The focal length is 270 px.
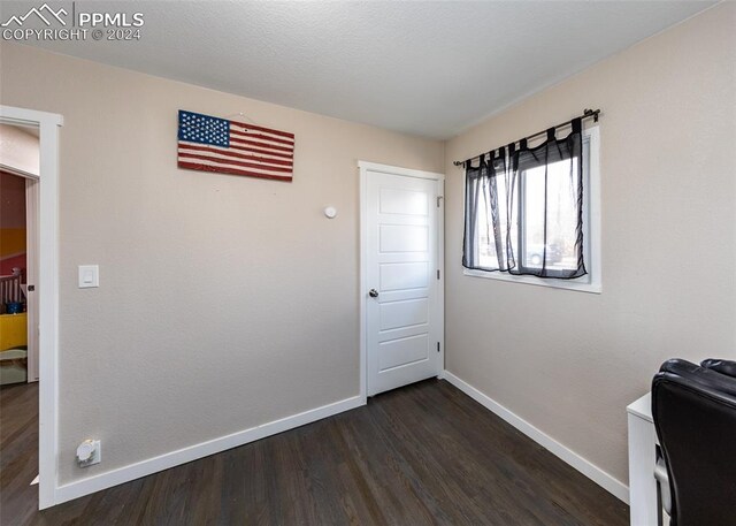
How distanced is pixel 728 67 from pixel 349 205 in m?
2.12

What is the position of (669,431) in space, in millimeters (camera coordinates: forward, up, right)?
(764, -471, 846)

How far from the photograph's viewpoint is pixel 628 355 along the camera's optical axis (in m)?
1.51

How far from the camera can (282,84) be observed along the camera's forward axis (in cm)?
182

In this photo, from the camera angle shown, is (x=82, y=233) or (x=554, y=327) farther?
(x=554, y=327)

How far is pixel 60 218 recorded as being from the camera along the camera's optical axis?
1508mm

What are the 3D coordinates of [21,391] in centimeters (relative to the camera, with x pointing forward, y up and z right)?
(255, -121, -325)

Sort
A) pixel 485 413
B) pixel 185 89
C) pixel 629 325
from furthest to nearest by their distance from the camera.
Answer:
pixel 485 413 → pixel 185 89 → pixel 629 325

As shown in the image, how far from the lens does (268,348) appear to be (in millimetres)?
2072

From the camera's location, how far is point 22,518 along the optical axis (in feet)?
4.60

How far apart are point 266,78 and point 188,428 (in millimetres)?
2361

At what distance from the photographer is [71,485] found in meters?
1.54

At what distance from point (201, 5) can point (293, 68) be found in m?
0.52

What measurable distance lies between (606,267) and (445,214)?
1.50 meters

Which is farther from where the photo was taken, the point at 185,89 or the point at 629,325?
the point at 185,89

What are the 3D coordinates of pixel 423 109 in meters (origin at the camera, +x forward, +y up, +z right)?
(2.18, 1.22, 0.45)

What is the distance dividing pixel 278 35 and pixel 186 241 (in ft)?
4.36

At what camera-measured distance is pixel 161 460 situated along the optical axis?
5.70ft

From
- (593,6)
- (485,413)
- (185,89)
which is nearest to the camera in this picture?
(593,6)

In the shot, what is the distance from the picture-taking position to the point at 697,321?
1281mm

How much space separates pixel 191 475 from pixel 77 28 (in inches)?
100

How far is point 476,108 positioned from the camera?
2176mm

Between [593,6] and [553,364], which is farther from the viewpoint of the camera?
[553,364]
